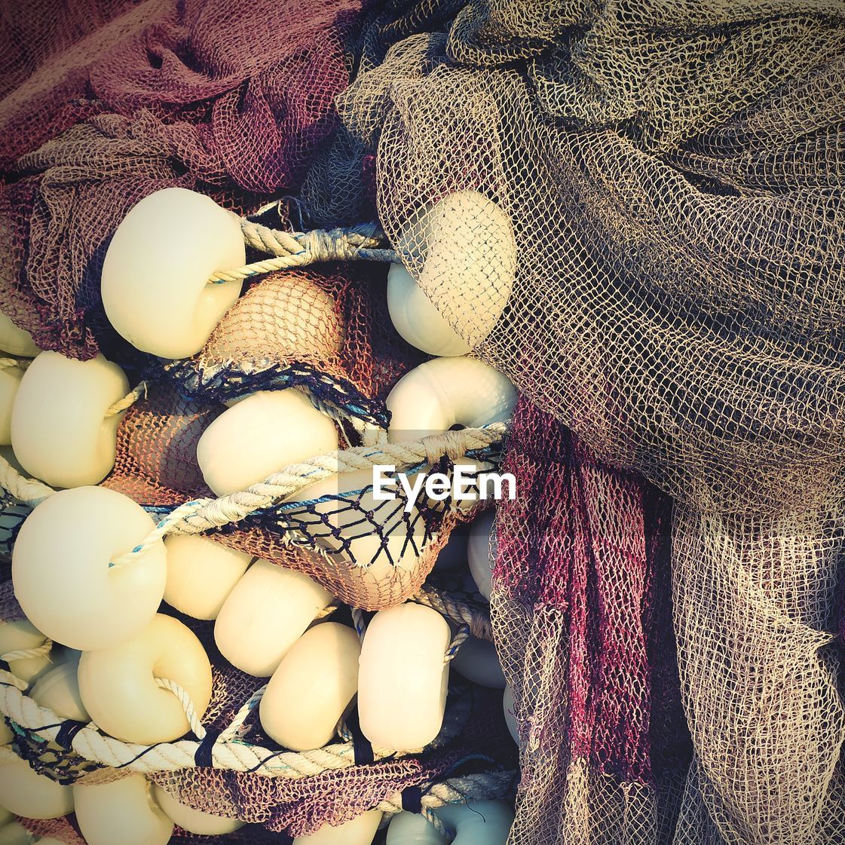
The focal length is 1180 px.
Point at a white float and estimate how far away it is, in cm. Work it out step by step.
Location: (172, 272)
Edges: (147, 351), (195, 191)
Size in the image = √((195 - 147)² + (351 - 191)²) = 167 px
Actual size ≈ 15.5 cm
Distance from the camera = focal length × actual size / size in the image = 1180 × 15.5 / 167 = 109.5 cm
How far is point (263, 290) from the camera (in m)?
1.161
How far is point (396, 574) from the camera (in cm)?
111.0
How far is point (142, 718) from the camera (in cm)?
112.3
